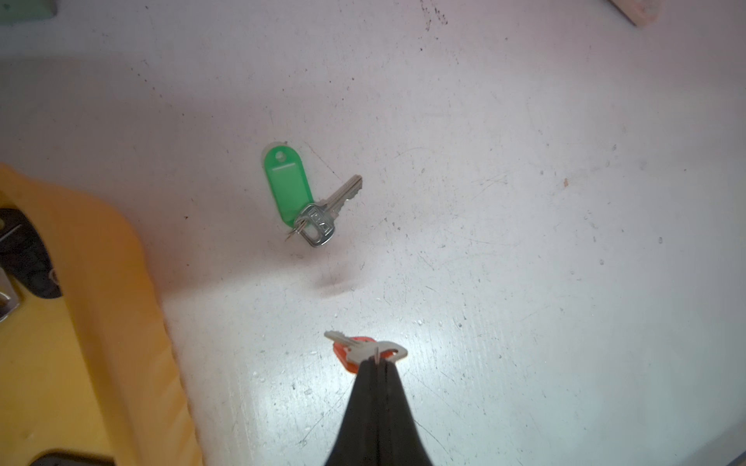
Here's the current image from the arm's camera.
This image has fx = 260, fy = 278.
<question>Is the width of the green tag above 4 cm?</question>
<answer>no</answer>
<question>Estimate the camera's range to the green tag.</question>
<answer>15.9 cm</answer>
